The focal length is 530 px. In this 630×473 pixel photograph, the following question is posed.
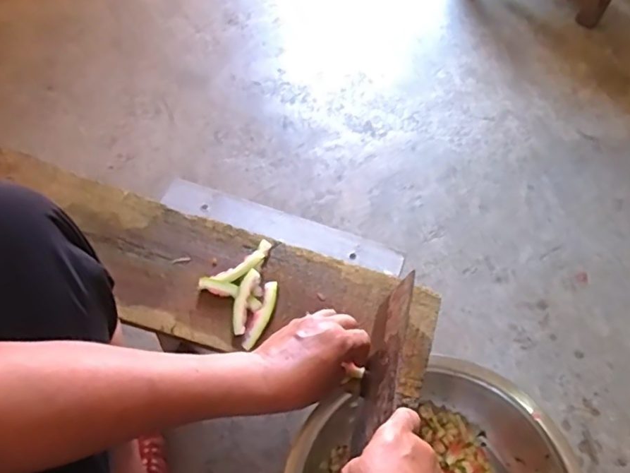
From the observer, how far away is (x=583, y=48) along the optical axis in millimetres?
1107

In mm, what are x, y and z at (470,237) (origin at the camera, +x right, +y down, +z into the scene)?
(261, 2, 881)

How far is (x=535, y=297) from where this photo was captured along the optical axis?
0.828 meters

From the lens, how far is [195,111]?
3.317ft

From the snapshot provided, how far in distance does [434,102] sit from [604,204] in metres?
0.363

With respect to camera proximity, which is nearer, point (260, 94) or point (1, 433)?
point (1, 433)

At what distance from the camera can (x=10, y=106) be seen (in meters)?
1.016

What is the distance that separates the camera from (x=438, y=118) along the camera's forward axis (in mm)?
1011

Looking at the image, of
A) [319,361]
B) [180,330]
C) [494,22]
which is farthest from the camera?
[494,22]

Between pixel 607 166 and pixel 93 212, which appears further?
pixel 607 166

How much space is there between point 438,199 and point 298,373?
552mm

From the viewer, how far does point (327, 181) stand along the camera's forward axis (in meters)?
0.934

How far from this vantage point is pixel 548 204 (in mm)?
920

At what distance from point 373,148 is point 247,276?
471 millimetres

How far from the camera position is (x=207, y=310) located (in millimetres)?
577

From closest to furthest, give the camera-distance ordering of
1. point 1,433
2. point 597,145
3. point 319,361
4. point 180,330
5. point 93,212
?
1. point 1,433
2. point 319,361
3. point 180,330
4. point 93,212
5. point 597,145

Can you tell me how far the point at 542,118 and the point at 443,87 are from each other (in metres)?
0.201

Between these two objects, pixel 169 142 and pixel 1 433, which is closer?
pixel 1 433

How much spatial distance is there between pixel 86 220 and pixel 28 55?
0.602 metres

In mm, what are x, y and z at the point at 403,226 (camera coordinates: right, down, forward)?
(149, -17, 893)

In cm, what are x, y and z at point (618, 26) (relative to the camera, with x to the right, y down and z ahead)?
(72.8, -50.4, 124.9)

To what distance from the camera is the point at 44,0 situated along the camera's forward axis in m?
1.135

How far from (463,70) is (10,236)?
3.017 feet
